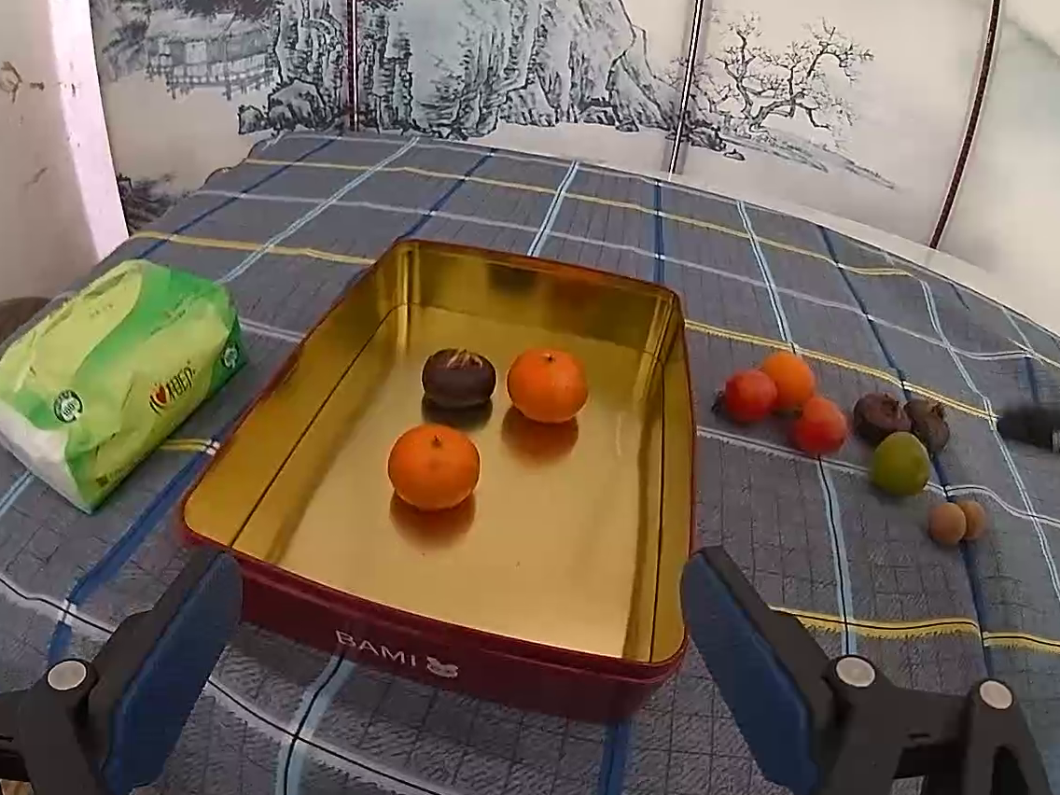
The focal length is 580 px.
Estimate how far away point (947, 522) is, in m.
0.226
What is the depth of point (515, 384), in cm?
28.4
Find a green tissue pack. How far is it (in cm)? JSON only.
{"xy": [90, 387], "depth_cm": 22.9}
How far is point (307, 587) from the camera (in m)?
0.165
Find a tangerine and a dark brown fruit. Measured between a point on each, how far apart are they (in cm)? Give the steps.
Tangerine: pixel (431, 464), depth ≈ 23.4 cm
Dark brown fruit: pixel (457, 379), depth ≈ 29.1 cm
Offset in the image plane ≈ 3.7 cm
Depth offset = 29.1 - 23.4 = 5.7 cm
Total distance = √(offset in the image plane² + depth offset²) = √(3.7² + 5.7²) = 6.8 cm
